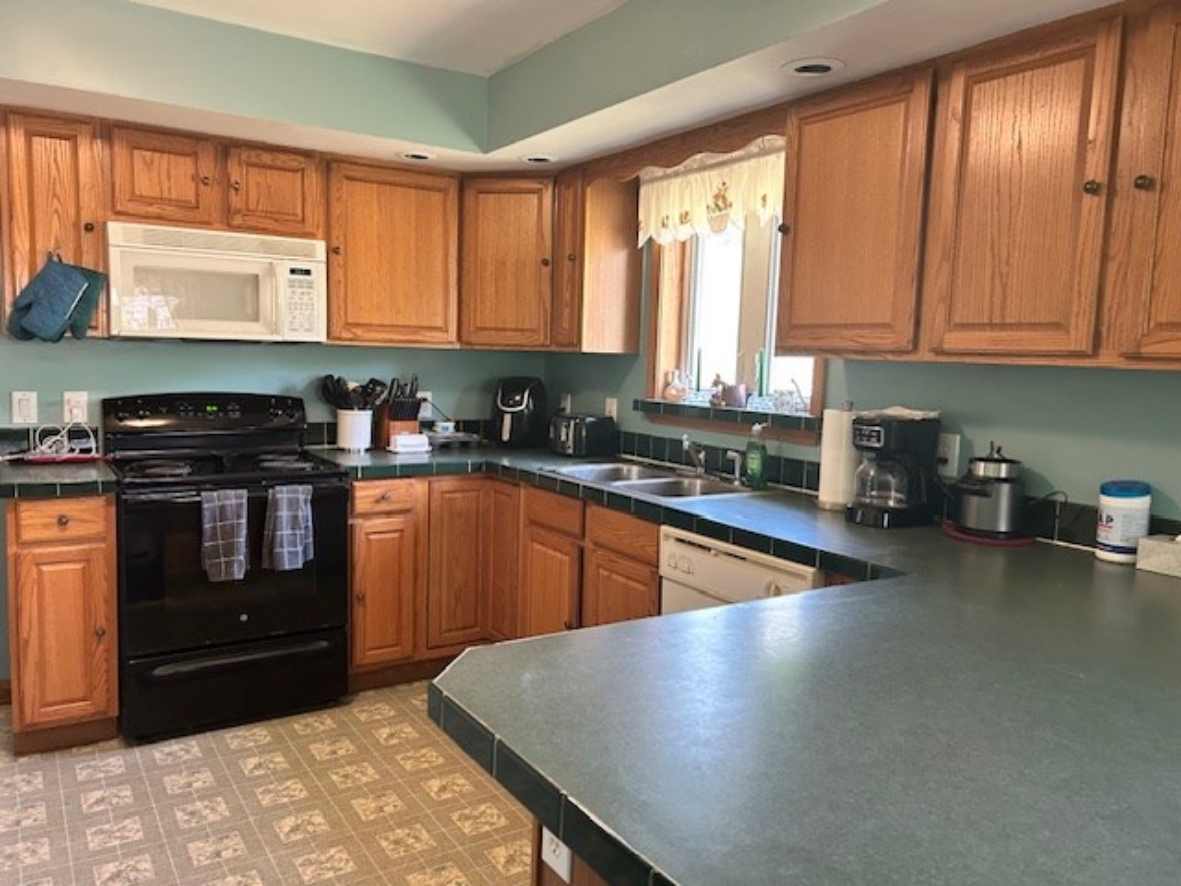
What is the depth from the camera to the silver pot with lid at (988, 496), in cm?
225.8
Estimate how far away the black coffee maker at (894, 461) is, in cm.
245.3
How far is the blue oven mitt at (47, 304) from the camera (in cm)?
299.2
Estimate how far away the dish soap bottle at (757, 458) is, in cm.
309.4
